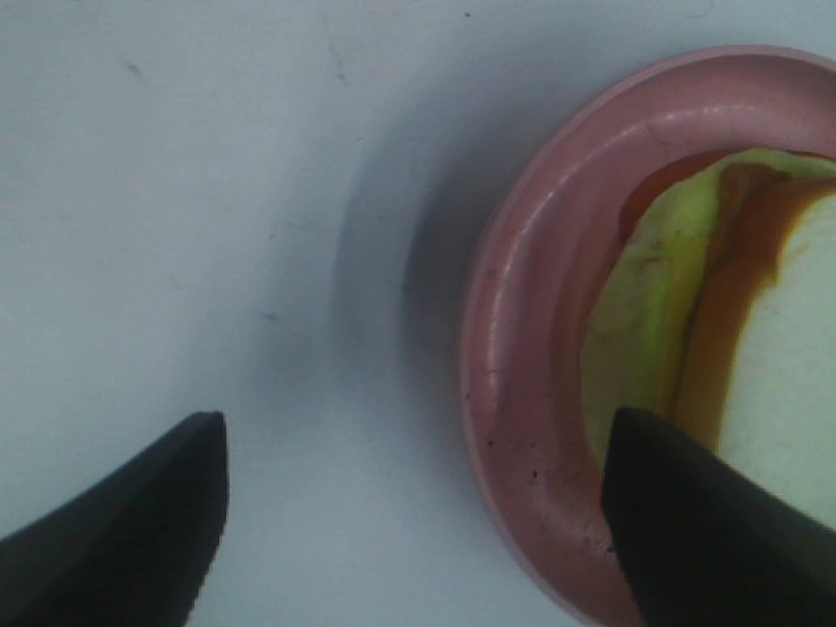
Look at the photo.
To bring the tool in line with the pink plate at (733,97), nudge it right.
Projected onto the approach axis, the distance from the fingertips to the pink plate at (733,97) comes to 5.1 inches.
